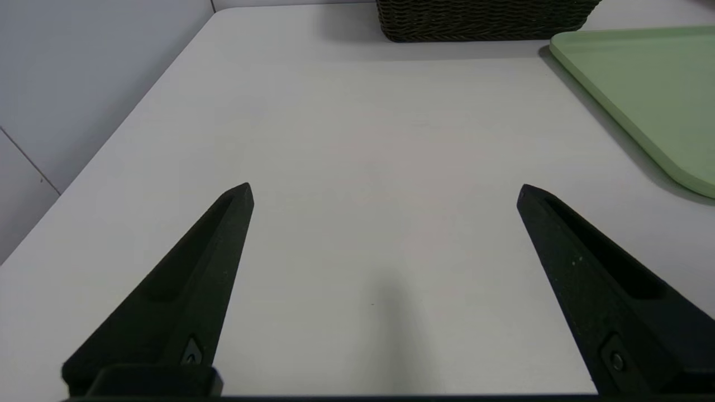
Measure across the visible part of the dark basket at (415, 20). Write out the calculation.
Actual size ≈ 23.4 cm
Edges: (380, 20), (585, 20)
Size in pixels = 585 − 380 = 205 px
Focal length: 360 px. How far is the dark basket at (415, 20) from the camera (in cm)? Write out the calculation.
Distance from the camera = focal length × actual size ÷ size in pixels = 360 × 23.4 ÷ 205 = 41.1 cm
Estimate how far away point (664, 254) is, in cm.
20.5
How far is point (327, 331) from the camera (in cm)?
18.2
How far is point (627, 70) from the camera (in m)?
0.359
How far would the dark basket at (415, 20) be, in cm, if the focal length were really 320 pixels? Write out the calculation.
Distance from the camera = focal length × actual size ÷ size in pixels = 320 × 23.4 ÷ 205 = 36.5 cm
